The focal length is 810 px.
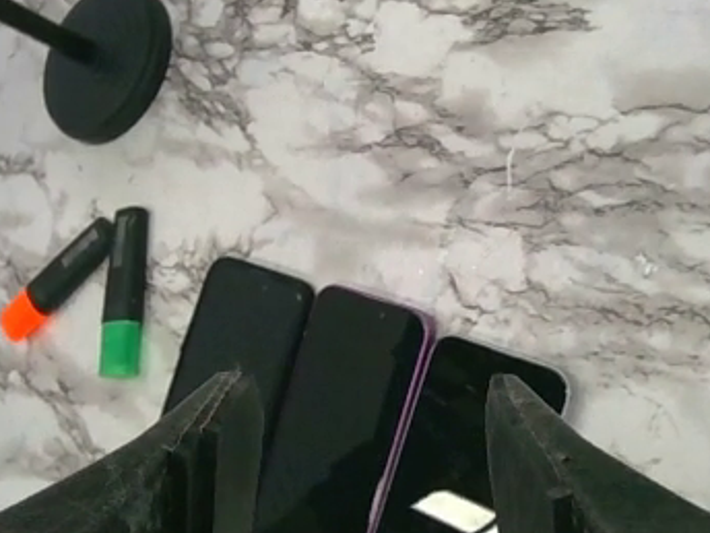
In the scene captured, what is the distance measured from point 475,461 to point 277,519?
0.374 ft

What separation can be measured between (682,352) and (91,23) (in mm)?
439

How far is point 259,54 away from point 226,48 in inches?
1.15

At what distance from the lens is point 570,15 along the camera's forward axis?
0.382 meters

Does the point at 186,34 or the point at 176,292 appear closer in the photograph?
the point at 176,292

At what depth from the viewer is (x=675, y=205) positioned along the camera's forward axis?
0.335m

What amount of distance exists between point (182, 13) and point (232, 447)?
46.7cm

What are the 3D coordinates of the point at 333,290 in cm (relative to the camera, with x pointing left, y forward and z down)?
(1.1, 41.2, 1.2)

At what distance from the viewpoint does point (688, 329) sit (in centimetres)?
32.2

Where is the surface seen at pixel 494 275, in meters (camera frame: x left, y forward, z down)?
(-0.065, 0.375, 0.004)

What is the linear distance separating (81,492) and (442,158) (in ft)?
1.087

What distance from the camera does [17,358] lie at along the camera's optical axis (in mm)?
560

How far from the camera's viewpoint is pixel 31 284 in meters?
0.541

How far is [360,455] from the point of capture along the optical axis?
0.384 m

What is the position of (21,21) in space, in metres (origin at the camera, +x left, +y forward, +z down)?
(0.202, 0.505, -0.148)

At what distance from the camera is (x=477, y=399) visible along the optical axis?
35.7 cm

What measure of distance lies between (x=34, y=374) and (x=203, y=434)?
0.479 metres

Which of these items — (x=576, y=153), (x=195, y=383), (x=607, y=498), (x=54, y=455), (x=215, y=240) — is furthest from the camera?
(x=54, y=455)

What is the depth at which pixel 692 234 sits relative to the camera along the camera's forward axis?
0.329 m

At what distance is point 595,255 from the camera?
0.350 m

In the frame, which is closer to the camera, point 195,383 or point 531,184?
point 531,184

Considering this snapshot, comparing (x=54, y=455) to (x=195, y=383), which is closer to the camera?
(x=195, y=383)

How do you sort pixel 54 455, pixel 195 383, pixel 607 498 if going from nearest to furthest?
1. pixel 607 498
2. pixel 195 383
3. pixel 54 455
